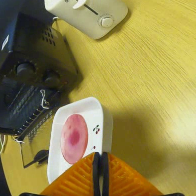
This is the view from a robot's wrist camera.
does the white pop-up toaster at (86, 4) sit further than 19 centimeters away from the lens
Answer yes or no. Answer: Yes.
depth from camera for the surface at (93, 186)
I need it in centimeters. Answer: 9.1 centimeters.
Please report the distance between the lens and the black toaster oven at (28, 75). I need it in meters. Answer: 0.297 meters.
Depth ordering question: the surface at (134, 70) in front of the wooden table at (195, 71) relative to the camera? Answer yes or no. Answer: No.
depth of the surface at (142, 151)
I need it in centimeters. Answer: 23.1 centimeters.
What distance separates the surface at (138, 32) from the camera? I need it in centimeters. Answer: 32.2 centimeters.
